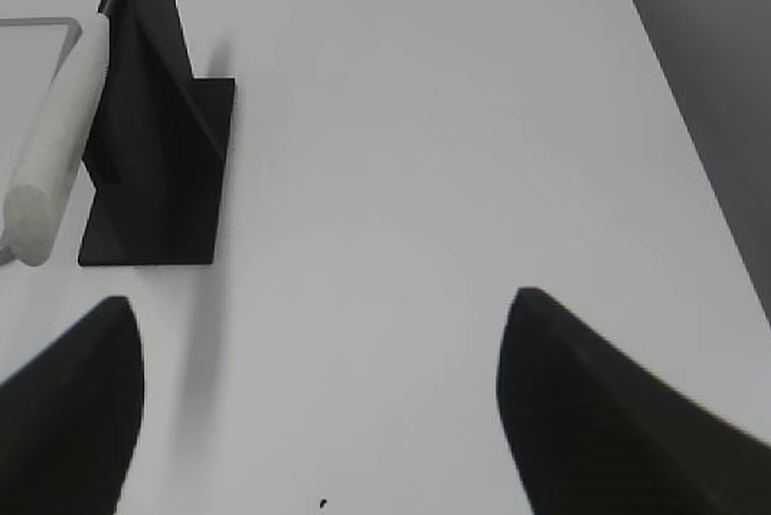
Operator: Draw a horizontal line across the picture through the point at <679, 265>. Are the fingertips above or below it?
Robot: Below.
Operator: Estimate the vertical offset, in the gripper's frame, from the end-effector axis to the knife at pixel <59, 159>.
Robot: Down: 2.3 centimetres.
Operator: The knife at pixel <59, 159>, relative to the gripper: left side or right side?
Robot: Left.
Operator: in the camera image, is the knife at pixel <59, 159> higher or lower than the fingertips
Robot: Higher.
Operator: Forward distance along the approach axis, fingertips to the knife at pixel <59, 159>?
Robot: Approx. 15.4 centimetres.
